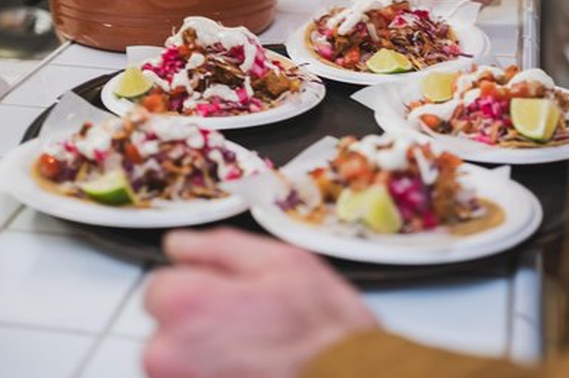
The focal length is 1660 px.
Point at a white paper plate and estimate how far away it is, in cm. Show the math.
Pixel: (418, 243)
Edges: (266, 229), (541, 217)
Size in pixels = sqrt((541 - 266)**2 + (229 - 217)**2) = 275 px
Real size ~ 18.2 cm
Depth = focal length * real size / size in pixels = 1660 * 18.2 / 275 = 109.9 cm
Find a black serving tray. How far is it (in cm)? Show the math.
Pixel: (304, 136)
Edges: (27, 136), (563, 211)
Size in pixels = sqrt((563 - 27)**2 + (211 - 136)**2) = 541 px
Real size ~ 40.1 cm
Depth = focal length * real size / size in pixels = 1660 * 40.1 / 541 = 123.0 cm
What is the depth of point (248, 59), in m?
1.330
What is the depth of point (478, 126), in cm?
126.3
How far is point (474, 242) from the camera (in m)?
1.089
